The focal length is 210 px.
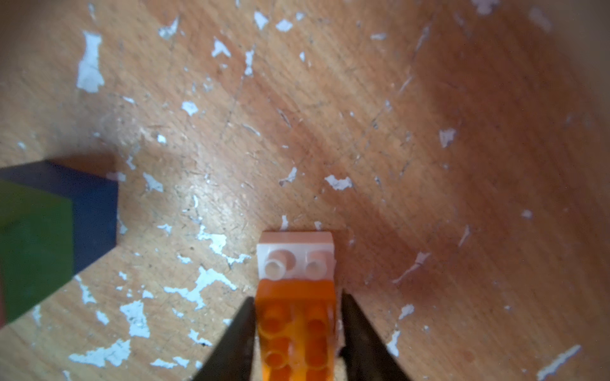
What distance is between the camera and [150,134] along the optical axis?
8.6 cm

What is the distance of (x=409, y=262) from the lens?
0.100 metres

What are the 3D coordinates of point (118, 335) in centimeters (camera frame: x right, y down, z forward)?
(-9.7, 7.6, 11.6)

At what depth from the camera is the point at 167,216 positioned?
0.095 metres

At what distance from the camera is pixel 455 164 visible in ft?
0.286

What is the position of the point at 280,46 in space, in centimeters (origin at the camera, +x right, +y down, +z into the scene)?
(-0.6, -4.6, 7.6)

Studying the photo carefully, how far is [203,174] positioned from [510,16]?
124 millimetres

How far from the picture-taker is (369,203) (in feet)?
0.302

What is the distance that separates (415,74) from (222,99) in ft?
0.238

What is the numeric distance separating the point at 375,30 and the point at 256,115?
51mm

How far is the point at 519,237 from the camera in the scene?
0.096m

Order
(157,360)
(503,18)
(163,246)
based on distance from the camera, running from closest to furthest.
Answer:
1. (503,18)
2. (163,246)
3. (157,360)

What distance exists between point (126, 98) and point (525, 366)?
0.230 metres

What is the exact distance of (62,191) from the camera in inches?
2.94

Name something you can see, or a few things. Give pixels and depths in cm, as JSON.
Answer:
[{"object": "orange lego brick", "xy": [297, 332], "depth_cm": 8.3}]

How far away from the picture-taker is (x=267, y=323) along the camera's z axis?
0.082 metres

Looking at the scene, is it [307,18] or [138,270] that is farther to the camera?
[138,270]

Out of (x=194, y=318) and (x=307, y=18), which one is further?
(x=194, y=318)
